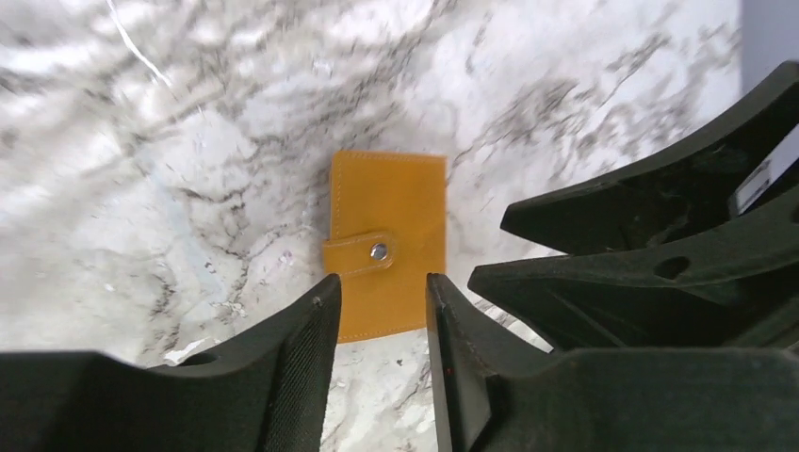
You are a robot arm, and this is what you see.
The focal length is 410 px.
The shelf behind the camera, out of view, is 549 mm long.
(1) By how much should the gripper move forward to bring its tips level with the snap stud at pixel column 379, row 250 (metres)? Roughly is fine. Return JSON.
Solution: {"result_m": 0.05}
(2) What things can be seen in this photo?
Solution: An orange-brown wallet or pouch with a snap strap, a marble-patterned surface, and black gripper parts are in view.
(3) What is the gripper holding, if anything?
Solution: The gripper doesn't appear to be holding anything; its fingers are open.
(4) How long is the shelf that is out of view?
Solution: 549 mm.
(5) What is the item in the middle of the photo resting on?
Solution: A marble-patterned surface.
